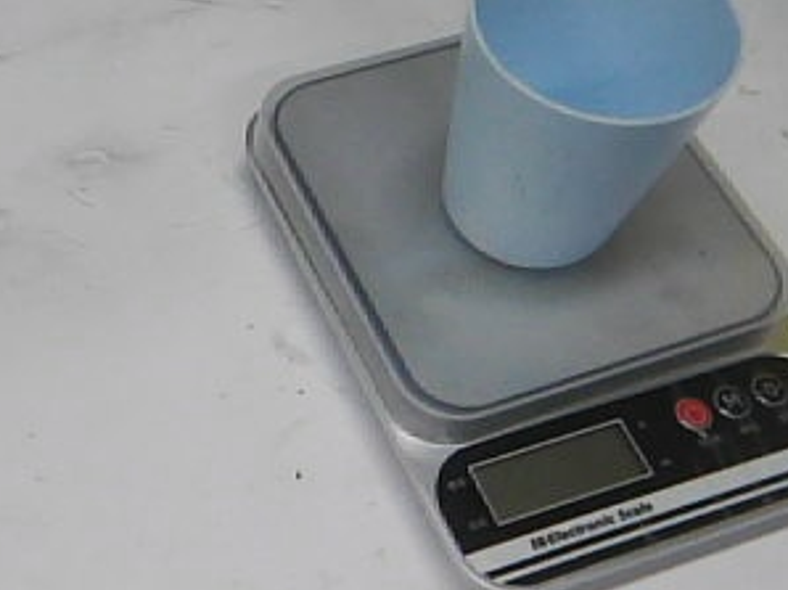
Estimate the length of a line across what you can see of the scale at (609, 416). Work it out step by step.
Physical span ≈ 14.5 cm
Opposite edges: (366, 389), (737, 203)
Span in pixels = √((737 - 366)² + (389 - 203)²) = 415 px
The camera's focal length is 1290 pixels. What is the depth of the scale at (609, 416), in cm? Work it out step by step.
Distance from the camera = focal length × physical span / span in pixels = 1290 × 14.5 / 415 = 45.1 cm
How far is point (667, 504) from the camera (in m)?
0.40
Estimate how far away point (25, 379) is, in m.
0.43
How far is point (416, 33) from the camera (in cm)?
52.5
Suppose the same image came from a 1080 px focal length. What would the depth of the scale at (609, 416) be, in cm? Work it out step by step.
Distance from the camera = focal length × physical span / span in pixels = 1080 × 14.5 / 415 = 37.7 cm
